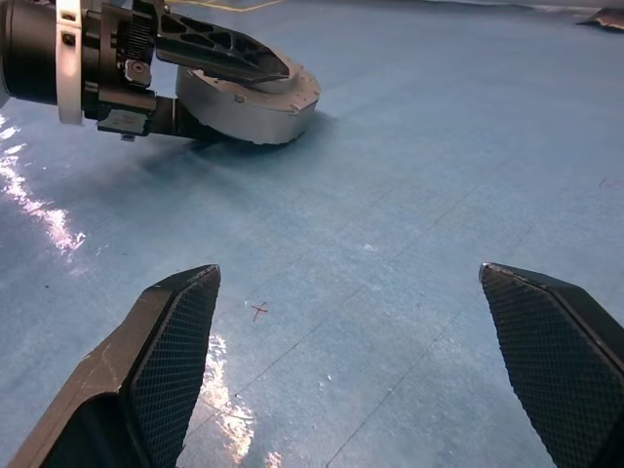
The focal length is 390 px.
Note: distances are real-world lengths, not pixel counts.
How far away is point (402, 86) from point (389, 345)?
0.889 ft

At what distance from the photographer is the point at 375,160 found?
257 millimetres

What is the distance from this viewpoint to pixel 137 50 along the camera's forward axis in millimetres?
194

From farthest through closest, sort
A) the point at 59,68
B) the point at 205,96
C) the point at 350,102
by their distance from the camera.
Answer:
the point at 350,102 → the point at 205,96 → the point at 59,68

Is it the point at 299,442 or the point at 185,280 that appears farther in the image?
the point at 299,442

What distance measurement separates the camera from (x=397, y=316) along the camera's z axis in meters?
0.163

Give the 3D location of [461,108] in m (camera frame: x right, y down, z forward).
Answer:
(0.123, -0.100, 0.307)

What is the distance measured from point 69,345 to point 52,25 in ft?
0.500

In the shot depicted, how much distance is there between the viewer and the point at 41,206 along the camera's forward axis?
24.6cm

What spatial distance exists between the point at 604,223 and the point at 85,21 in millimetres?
275

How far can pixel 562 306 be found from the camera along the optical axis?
0.235 feet

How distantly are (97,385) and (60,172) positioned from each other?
26.8cm

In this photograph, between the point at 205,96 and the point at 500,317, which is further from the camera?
the point at 205,96

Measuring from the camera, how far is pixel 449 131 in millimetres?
280

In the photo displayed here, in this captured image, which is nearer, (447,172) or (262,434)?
(262,434)

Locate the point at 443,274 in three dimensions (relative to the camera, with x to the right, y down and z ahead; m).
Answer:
(0.062, 0.019, 0.178)

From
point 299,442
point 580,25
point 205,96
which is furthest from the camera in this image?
point 580,25

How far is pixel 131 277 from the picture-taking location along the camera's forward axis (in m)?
0.191

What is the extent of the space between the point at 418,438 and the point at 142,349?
101 millimetres

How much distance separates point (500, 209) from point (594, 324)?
0.156 metres

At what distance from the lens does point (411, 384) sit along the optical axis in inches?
5.50

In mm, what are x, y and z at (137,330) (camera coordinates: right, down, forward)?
(-30, 17, 67)

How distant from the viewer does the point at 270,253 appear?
199mm
